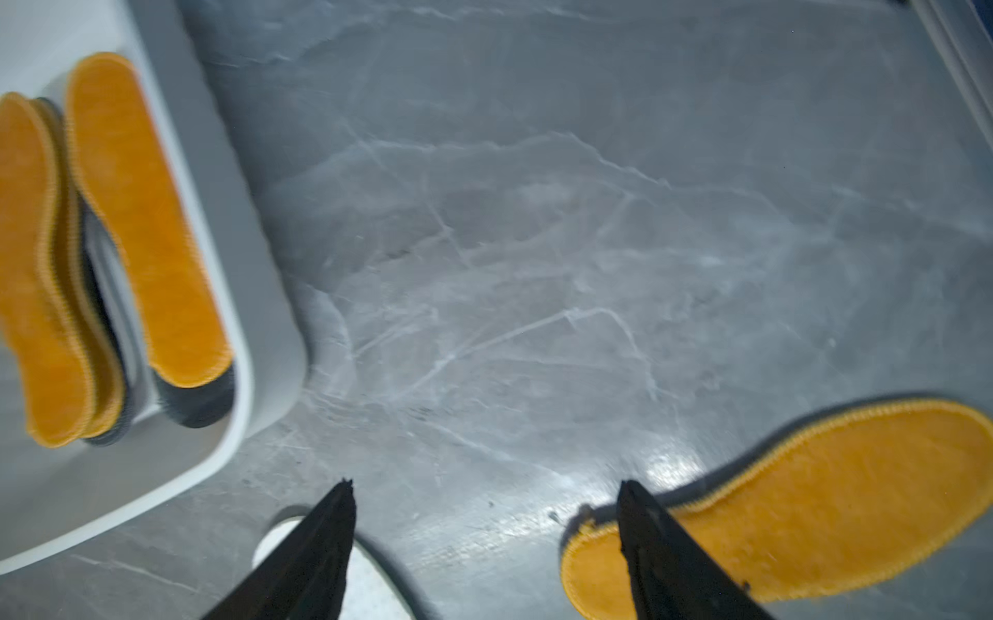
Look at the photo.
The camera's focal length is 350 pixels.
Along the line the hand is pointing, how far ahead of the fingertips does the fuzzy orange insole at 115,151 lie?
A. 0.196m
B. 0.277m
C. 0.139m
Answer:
A. 0.196m
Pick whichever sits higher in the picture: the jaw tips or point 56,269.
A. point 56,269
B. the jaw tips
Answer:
A. point 56,269
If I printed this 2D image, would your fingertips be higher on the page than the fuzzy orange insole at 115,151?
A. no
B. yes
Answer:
A. no
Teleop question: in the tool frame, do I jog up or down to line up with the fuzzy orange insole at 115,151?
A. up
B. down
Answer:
A. up
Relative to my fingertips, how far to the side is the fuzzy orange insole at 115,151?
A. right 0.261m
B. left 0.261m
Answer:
B. left 0.261m
